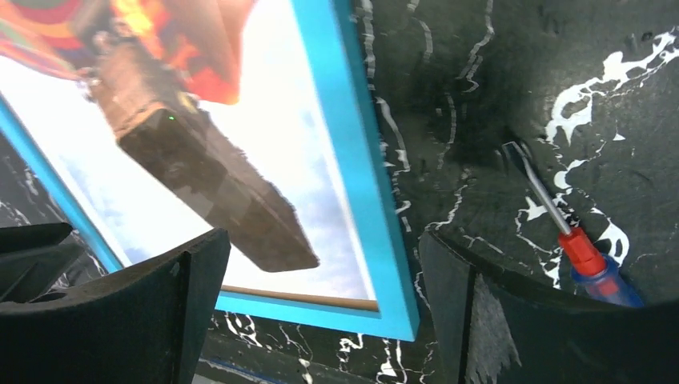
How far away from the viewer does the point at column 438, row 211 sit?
20.3 cm
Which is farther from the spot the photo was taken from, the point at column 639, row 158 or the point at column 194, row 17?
The point at column 194, row 17
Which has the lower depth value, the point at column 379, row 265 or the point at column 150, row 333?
The point at column 150, row 333
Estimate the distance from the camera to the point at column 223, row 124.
21.9 cm
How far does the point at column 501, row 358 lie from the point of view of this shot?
7.8 cm
